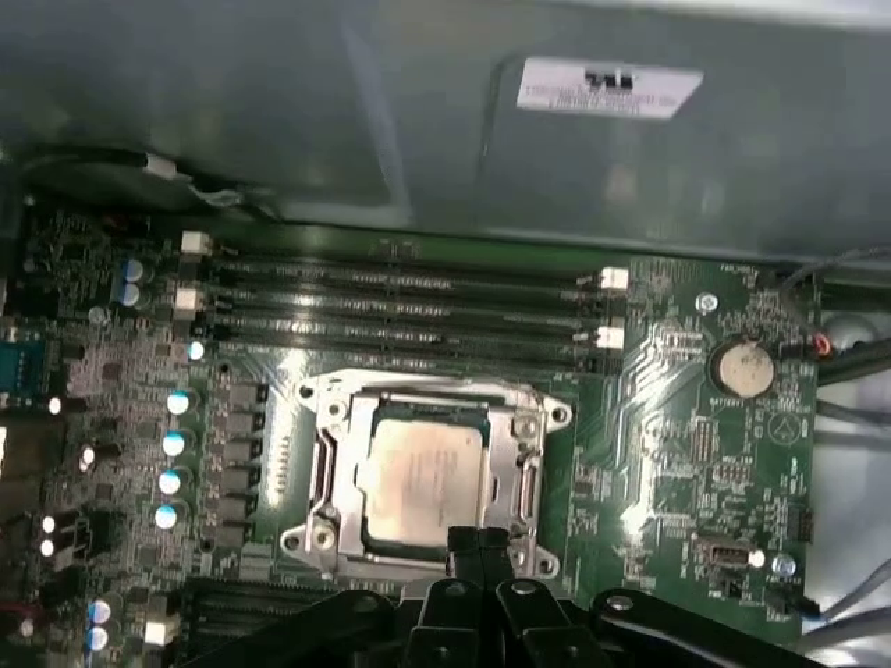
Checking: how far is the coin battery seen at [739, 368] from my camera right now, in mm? 199
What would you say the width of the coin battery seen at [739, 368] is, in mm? 23
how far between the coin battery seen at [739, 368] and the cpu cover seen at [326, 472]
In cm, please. 15.5
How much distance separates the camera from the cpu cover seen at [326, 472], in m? 0.200
